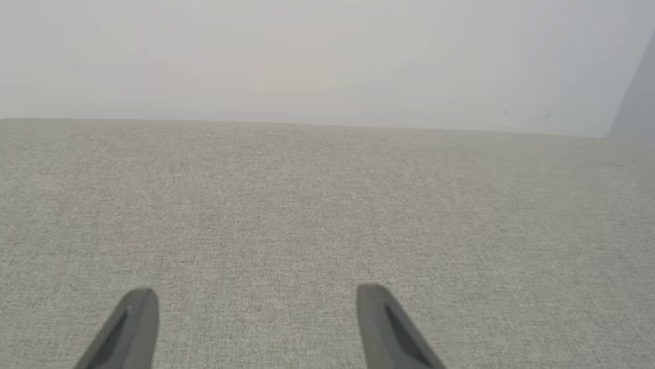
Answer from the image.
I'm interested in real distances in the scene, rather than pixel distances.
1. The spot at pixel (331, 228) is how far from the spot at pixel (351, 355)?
~10.0 centimetres
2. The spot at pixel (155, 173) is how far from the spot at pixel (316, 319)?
~18.8 centimetres
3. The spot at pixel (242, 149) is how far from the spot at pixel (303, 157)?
~5.4 centimetres
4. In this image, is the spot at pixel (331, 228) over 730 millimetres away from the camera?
nope
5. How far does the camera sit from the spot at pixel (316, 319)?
~25.9 centimetres
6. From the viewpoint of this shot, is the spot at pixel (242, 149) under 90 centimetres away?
yep
